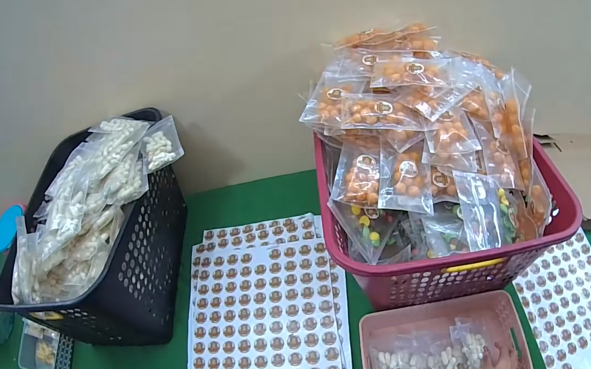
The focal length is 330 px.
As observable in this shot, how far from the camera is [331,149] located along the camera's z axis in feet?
2.149

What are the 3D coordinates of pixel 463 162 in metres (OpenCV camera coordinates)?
(0.285, -0.044, 0.519)

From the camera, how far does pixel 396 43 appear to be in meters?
0.647

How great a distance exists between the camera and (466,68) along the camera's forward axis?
0.584 m

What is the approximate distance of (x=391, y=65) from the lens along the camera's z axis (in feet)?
1.959

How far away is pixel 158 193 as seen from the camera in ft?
2.419

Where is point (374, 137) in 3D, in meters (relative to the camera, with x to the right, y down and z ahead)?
(0.151, -0.092, 0.629)

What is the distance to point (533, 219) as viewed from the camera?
47.8cm

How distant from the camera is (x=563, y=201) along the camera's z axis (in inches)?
17.18

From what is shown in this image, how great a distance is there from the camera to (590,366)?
1.448ft

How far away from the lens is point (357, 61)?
66.4 cm
